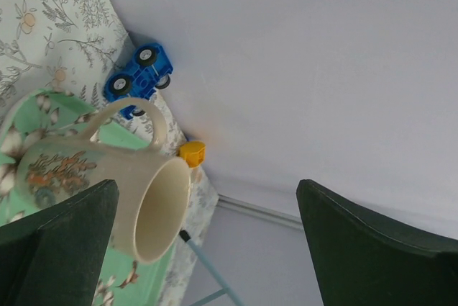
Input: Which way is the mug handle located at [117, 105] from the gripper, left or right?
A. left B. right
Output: A.
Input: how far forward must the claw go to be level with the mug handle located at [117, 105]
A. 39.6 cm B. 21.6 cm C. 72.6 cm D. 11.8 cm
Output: D.
